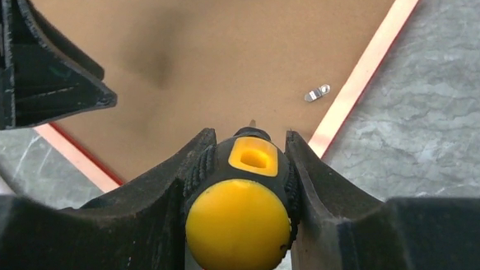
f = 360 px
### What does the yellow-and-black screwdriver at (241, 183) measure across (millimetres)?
34 mm.

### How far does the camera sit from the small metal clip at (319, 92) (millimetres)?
308 mm.

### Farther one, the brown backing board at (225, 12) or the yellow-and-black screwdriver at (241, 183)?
The brown backing board.

